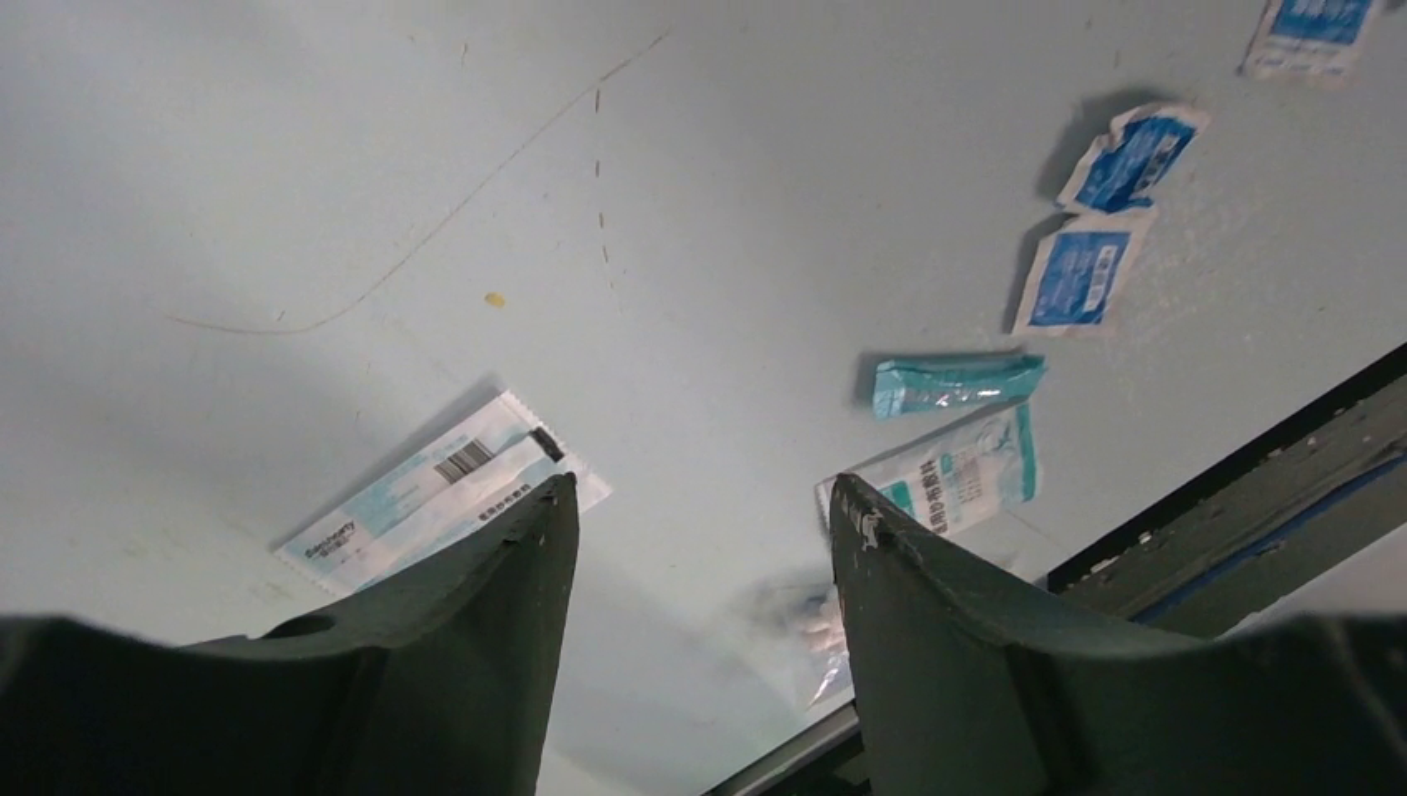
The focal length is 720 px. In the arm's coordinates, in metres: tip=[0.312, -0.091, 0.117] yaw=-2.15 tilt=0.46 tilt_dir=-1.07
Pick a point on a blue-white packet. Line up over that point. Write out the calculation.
Blue-white packet: at (1130, 156)
Going straight down, the gripper lands at: (632, 317)
Offset right in the image: about 0.180 m
Offset up in the image: about 0.047 m
Image right, in the arm's axes = (cos(yaw), sin(yaw)) = (cos(-2.15), sin(-2.15)) = (-0.547, -0.837)
Image up, in the arm's axes = (-sin(yaw), cos(yaw)) = (0.837, -0.547)
Move = offset right * image right + offset up * image up = 0.180 * (-0.547, -0.837) + 0.047 * (0.837, -0.547) = (-0.059, -0.176) m
Goal = tip + move = (0.312, -0.091) + (-0.059, -0.176) = (0.253, -0.267) m
Distance to move = sqrt((-0.059)^2 + (-0.176)^2) = 0.186 m
Lined up before the move (within 0.02 m)? 0.186 >= 0.02, so no
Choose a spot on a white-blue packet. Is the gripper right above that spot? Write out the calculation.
White-blue packet: at (1087, 256)
Going straight down, the gripper lands at: (632, 317)
Offset right in the image: about 0.177 m
Offset up in the image: about 0.009 m
Image right, in the arm's axes = (cos(yaw), sin(yaw)) = (cos(-2.15), sin(-2.15)) = (-0.547, -0.837)
Image up, in the arm's axes = (-sin(yaw), cos(yaw)) = (0.837, -0.547)
Move = offset right * image right + offset up * image up = 0.177 * (-0.547, -0.837) + 0.009 * (0.837, -0.547) = (-0.089, -0.153) m
Goal = tip + move = (0.312, -0.091) + (-0.089, -0.153) = (0.223, -0.244) m
Distance to move = sqrt((-0.089)^2 + (-0.153)^2) = 0.177 m
Lined up (within 0.02 m)? 0.177 >= 0.02, so no
